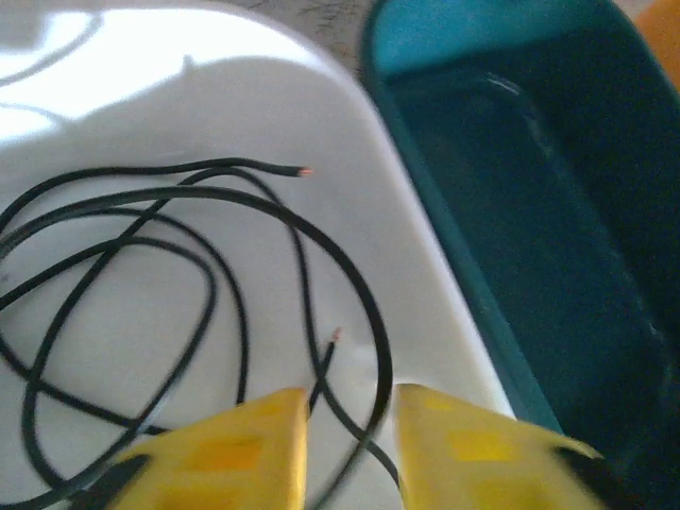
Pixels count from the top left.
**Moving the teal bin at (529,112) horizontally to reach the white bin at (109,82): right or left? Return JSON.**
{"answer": "left"}

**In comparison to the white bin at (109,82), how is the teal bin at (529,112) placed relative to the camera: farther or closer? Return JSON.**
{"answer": "farther"}

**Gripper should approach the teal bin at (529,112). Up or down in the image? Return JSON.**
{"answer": "up"}

